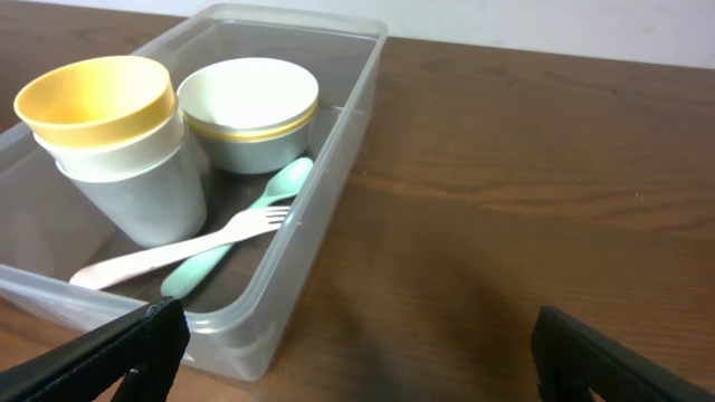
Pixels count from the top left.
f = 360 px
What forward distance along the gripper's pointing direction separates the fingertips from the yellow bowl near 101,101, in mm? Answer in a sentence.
Measured along the approach axis, the fingertips are short of the yellow bowl near 101,101 by 152 mm.
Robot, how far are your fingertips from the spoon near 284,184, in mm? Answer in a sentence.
The gap from the gripper tips to the spoon near 284,184 is around 226 mm.
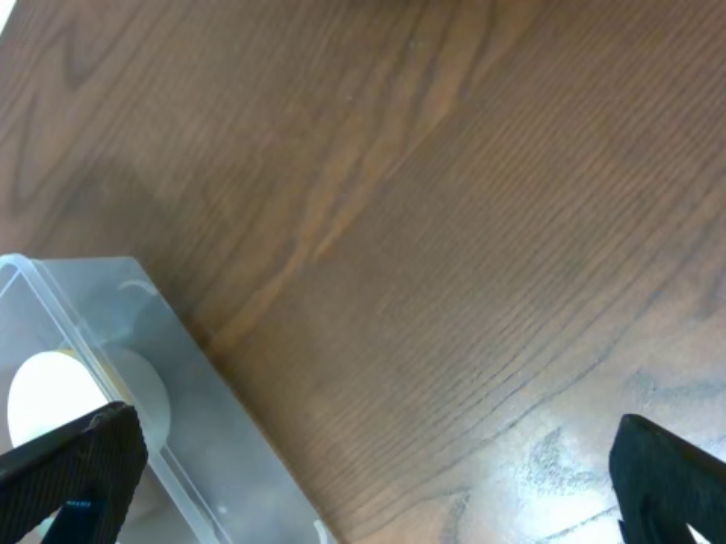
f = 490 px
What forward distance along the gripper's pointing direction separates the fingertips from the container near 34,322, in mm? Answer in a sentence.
Measured along the approach axis, the fingertips are short of the container by 250 mm.
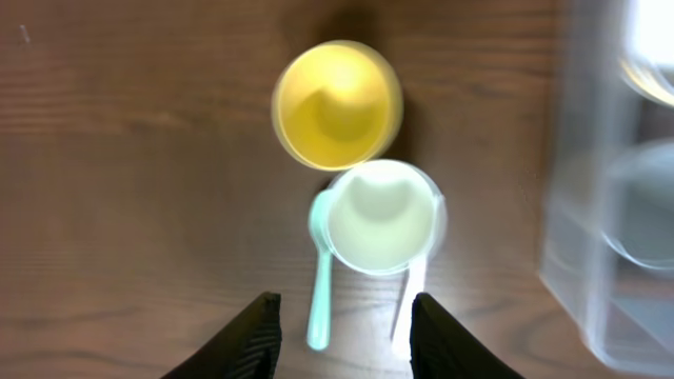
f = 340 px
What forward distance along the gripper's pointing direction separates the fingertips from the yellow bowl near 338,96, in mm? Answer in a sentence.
Measured along the approach axis, the fingertips are short of the yellow bowl by 211 mm.
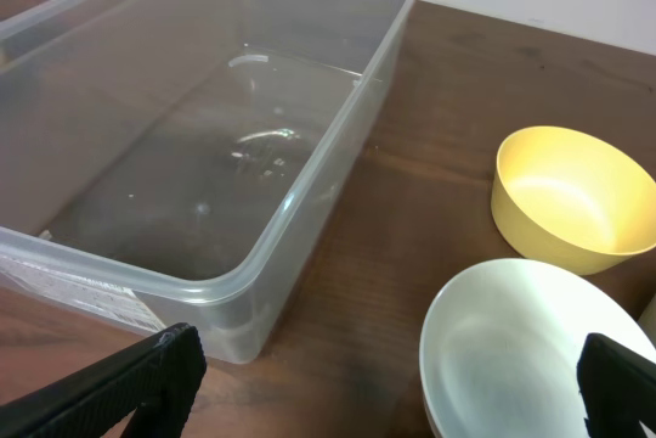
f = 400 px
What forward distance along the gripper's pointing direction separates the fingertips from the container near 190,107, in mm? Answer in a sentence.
Measured along the approach axis, the fingertips are short of the container near 190,107 by 265 mm.
